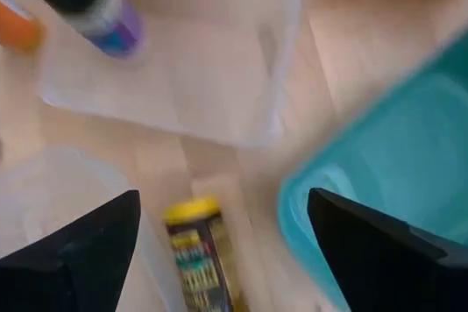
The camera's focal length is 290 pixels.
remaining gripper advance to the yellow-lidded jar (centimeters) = 8.3
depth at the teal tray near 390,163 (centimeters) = 23.9
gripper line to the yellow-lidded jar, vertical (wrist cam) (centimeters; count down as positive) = 9.0
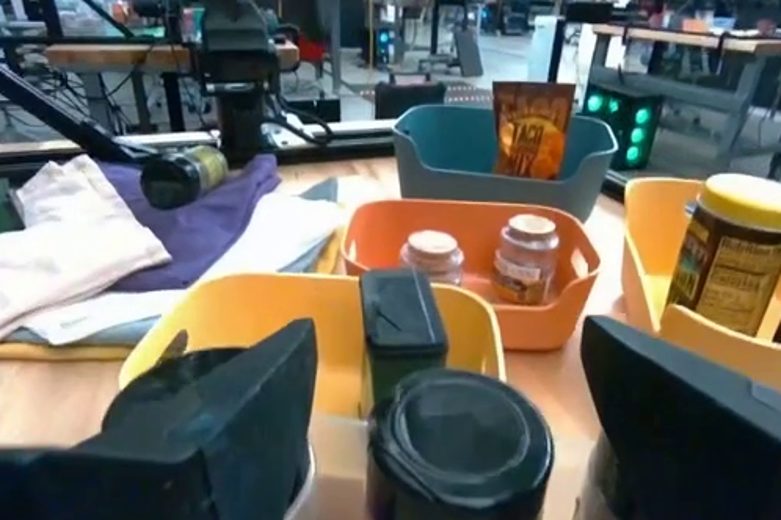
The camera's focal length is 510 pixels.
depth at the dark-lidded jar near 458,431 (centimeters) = 9.9
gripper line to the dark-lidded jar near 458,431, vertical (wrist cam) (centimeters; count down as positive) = 1.1
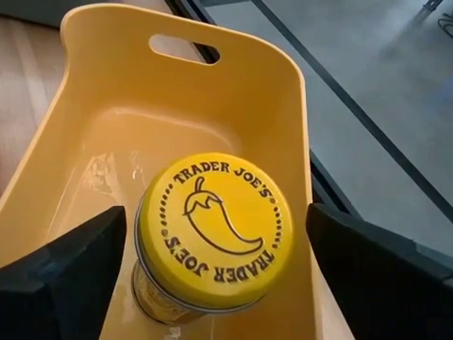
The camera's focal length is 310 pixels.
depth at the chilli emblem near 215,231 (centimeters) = 9.1
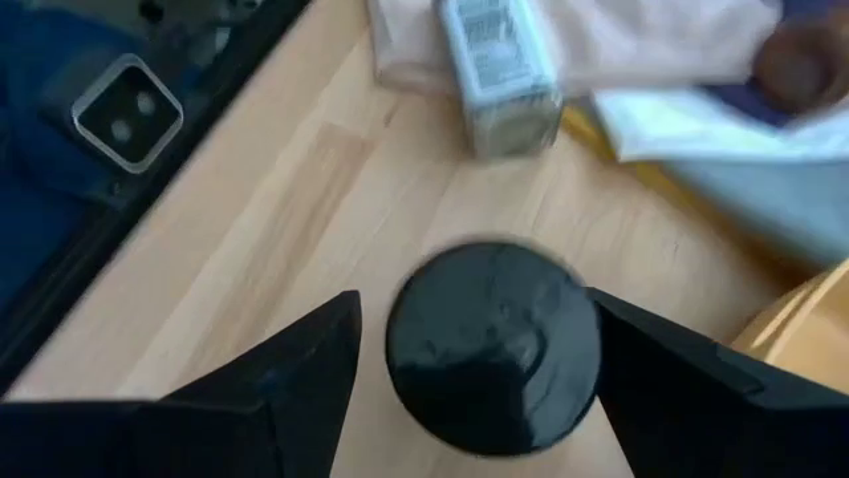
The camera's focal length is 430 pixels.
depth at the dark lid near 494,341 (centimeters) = 8.4
